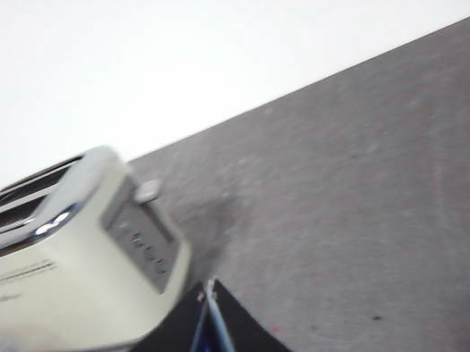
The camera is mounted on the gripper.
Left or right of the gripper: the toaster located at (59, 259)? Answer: left
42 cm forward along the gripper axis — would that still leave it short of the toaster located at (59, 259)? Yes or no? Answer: no
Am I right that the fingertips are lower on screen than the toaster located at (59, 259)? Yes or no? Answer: yes
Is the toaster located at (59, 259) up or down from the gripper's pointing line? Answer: down
